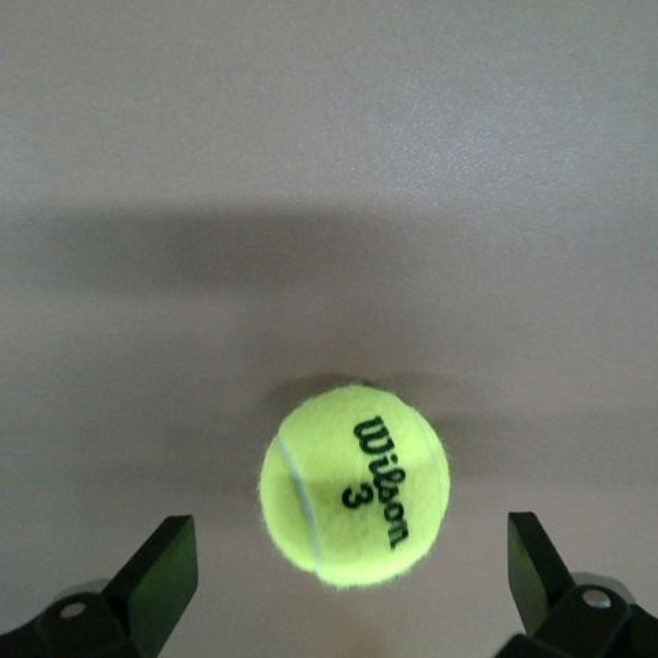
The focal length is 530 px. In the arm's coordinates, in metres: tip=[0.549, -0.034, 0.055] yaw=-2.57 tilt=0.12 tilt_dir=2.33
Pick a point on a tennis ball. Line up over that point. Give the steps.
Tennis ball: pixel (354, 480)
Spot straight below the gripper: (352, 521)
Offset right in the picture ≈ 0.000 m
Offset up in the picture ≈ 0.011 m
Picture right, in the arm's axes = (cos(yaw), sin(yaw)) = (cos(-2.57), sin(-2.57)) = (-0.841, -0.541)
Picture up, in the arm's axes = (-sin(yaw), cos(yaw)) = (0.541, -0.841)
Move = offset right × picture right + offset up × picture up = 0.000 × (-0.841, -0.541) + 0.011 × (0.541, -0.841) = (0.006, -0.009) m
Goal = tip + move = (0.549, -0.034) + (0.006, -0.009) = (0.555, -0.043) m
Distance to move = √(0.006² + (-0.009)²) = 0.011 m
Lined up before the move (within 0.02 m)? 0.011 < 0.02, so yes
